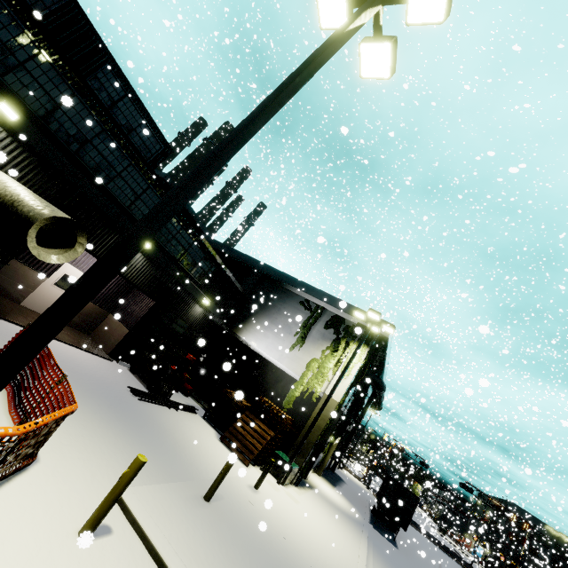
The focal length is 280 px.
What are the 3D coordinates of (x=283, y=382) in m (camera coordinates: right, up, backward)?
(-0.04, -7.82, -22.45)

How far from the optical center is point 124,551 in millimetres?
4801

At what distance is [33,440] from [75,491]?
61.9 inches

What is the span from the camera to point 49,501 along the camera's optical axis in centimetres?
469

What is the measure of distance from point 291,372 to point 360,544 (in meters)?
9.32

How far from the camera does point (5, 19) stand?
7.77 meters

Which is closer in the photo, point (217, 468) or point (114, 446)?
point (114, 446)

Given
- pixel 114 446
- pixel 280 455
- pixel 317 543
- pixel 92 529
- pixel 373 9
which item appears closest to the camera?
pixel 92 529

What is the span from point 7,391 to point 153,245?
858 cm

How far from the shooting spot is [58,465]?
5.55m

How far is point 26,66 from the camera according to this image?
8.40 m

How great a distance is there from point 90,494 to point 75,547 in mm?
1254

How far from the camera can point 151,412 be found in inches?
451

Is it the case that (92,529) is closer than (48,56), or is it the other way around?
(92,529)

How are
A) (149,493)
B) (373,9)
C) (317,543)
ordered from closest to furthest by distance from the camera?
(373,9), (149,493), (317,543)

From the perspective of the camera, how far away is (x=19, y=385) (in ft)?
21.0

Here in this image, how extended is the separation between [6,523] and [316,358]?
1596cm

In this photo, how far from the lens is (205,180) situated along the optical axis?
360cm

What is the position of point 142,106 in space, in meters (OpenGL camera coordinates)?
(-6.86, 8.62, -13.76)

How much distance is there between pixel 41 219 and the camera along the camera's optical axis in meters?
5.72

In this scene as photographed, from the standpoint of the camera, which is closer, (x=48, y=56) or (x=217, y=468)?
(x=48, y=56)

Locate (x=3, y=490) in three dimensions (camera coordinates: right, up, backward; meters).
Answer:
(-4.28, -3.16, -4.34)

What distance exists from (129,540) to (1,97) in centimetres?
1171
